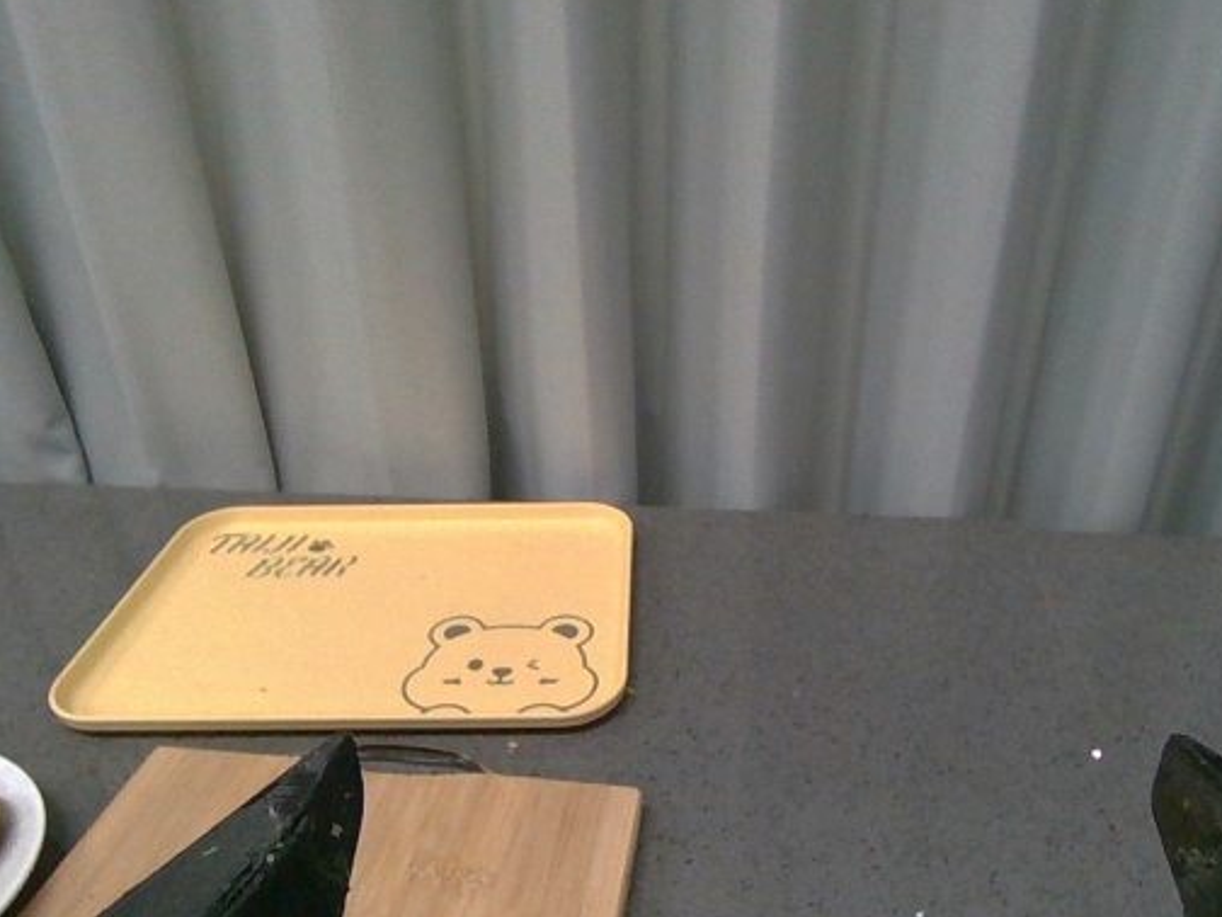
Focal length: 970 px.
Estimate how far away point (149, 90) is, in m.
0.585
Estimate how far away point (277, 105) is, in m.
0.596
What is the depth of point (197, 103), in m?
0.612
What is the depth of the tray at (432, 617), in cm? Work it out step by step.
Real span ≈ 31.7 cm
Edges: (104, 621), (628, 615)
Apparent span = √((628 - 104)² + (621 - 615)²) = 524 px
Distance from the camera = focal length × real span / apparent span = 970 × 31.7 / 524 = 58.7 cm
